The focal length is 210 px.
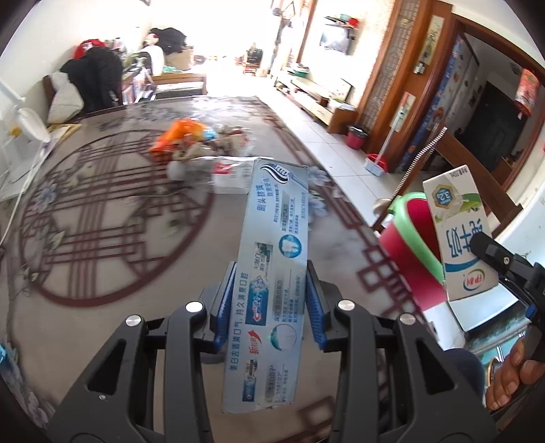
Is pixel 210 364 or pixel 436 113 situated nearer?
pixel 210 364

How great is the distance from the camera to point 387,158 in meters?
2.031

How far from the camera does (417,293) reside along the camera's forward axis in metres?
0.269

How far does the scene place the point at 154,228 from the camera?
256 mm

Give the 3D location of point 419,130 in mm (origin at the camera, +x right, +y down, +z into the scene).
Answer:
(1637, -921, 1757)

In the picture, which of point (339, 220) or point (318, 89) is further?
point (318, 89)

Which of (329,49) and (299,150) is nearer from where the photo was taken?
(299,150)

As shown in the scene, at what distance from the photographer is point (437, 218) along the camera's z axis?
140 millimetres

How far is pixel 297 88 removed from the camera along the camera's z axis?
9.618ft

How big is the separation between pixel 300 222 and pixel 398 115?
2306 millimetres

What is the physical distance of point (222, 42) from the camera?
3406 mm

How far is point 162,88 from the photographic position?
149.5 centimetres

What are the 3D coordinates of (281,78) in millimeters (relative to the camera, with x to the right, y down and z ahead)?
(189, -2503, 3288)

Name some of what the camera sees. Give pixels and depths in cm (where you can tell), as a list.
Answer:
- patterned table (102,211): 24.9 cm
- long blue toothpaste box (273,273): 10.0 cm
- clear plastic bottle (225,174)
- orange wrapper (179,135): 31.7 cm

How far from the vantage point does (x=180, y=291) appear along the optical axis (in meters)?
0.210

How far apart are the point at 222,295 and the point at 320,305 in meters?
0.042

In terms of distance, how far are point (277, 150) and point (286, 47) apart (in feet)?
14.523

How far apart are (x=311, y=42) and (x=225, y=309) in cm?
420.2
